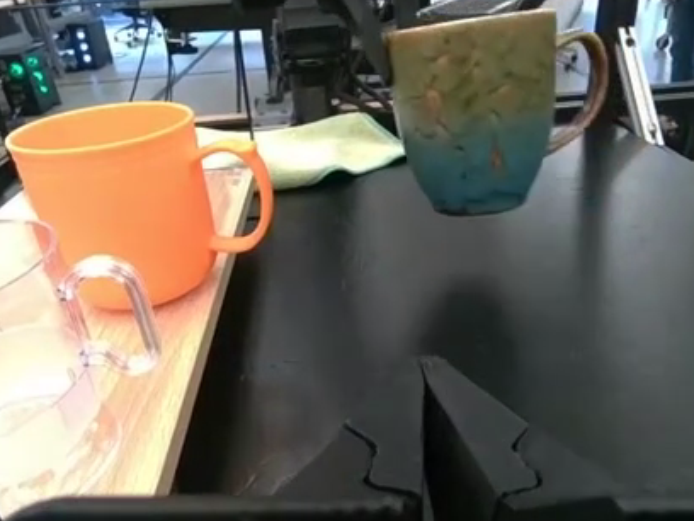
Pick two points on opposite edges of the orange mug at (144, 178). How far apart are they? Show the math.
True span ≈ 10.6 cm
Endpoints: (108, 106), (197, 284)
Span in pixels = sqrt((197 - 108)^2 + (284 - 106)^2) = 199 px
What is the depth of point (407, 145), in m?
0.338
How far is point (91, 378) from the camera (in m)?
0.191
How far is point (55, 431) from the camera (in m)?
0.181
